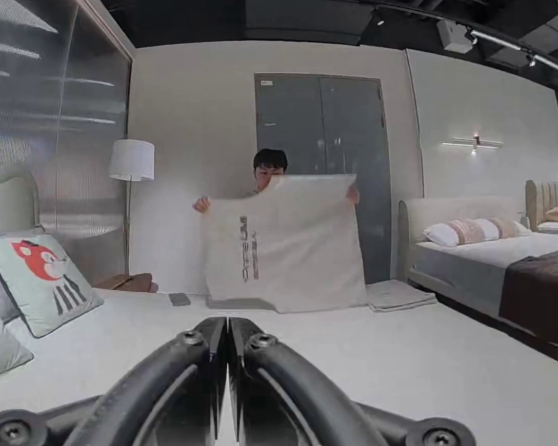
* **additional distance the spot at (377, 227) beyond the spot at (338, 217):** 185 cm.
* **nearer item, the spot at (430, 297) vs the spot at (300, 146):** The spot at (430, 297).
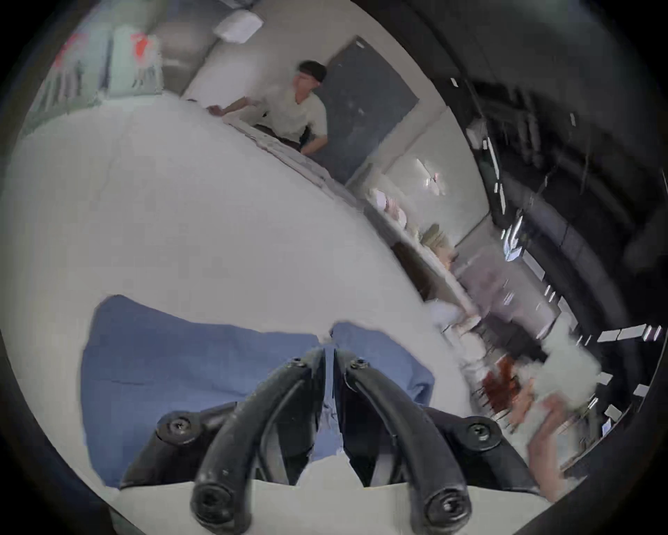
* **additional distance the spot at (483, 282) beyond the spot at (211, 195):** 485 cm.
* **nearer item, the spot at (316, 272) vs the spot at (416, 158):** The spot at (316, 272).
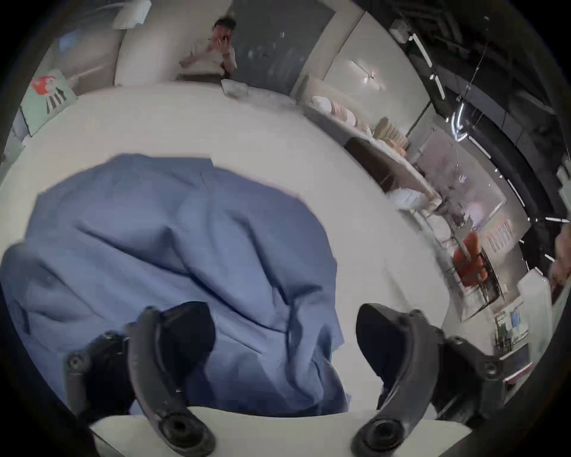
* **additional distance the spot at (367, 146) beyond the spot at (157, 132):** 120 cm.
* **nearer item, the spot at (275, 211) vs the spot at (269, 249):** The spot at (269, 249).
